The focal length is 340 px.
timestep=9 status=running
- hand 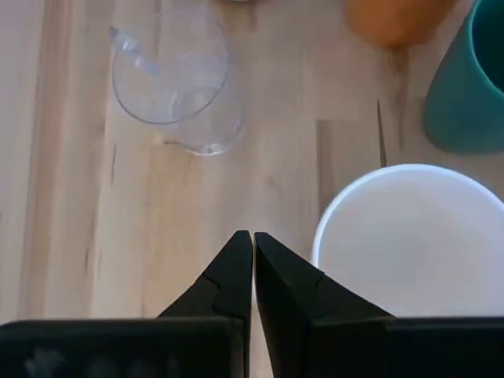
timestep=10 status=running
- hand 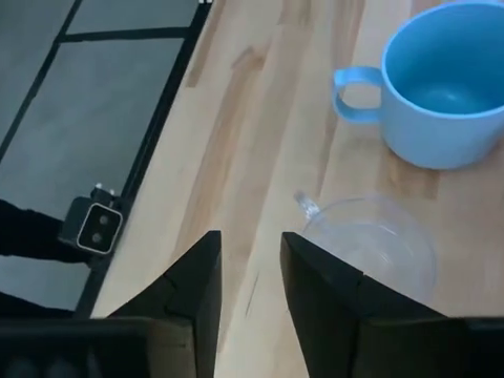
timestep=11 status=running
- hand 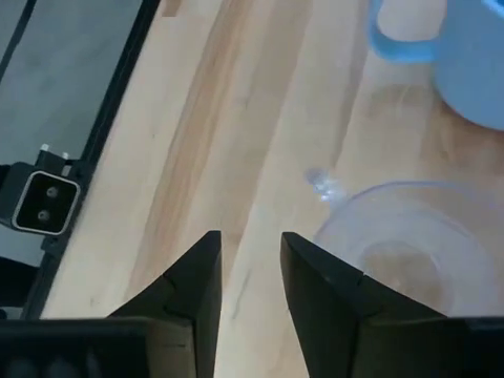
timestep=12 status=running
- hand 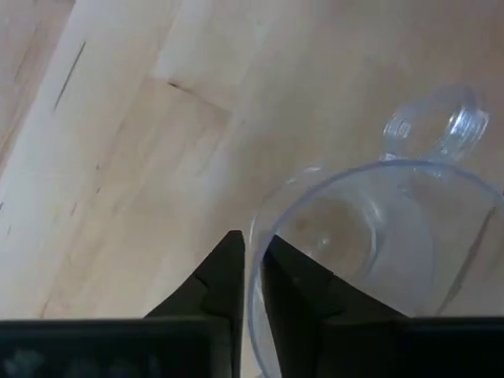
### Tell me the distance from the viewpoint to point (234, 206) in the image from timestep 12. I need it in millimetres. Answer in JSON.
{"value_mm": 167}

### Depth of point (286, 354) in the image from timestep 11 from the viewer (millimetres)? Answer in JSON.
{"value_mm": 204}

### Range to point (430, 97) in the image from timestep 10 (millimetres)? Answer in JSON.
{"value_mm": 290}

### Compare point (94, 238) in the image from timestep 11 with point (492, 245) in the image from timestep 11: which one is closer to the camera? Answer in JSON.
{"value": "point (492, 245) in the image from timestep 11"}

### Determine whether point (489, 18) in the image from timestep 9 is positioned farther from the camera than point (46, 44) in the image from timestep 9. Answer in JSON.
{"value": false}

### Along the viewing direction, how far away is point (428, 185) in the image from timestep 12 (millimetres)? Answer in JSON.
{"value_mm": 170}

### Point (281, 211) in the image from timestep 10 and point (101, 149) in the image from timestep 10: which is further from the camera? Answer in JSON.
{"value": "point (101, 149) in the image from timestep 10"}

